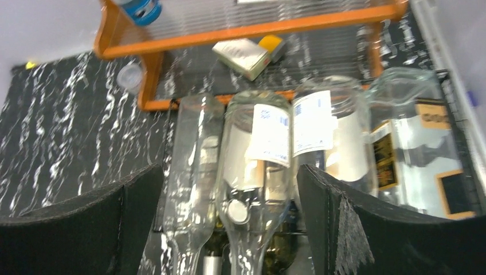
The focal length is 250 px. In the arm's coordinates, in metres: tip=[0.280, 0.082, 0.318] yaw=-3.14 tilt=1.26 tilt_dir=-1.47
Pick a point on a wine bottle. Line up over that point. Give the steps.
Wine bottle: at (216, 243)
Going straight down, the gripper lands at: (290, 213)
Gap right in the image ≈ -0.107 m
Gap up in the image ≈ -0.046 m
Image right, in the arm's axes = (cos(yaw), sin(yaw)) = (cos(-3.14), sin(-3.14)) = (-1.000, -0.002)
Image up, in the arm's axes = (-sin(yaw), cos(yaw)) = (0.002, -1.000)
Move = gap right · image right + gap up · image up = -0.107 · (-1.000, -0.002) + (-0.046) · (0.002, -1.000) = (0.107, 0.046) m
Target = tip + move = (0.280, 0.082) + (0.107, 0.046) = (0.387, 0.128) m
Distance to move = √(0.107² + 0.046²) = 0.116 m
Already lined up (within 0.02 m)? 0.116 ≥ 0.02, so no
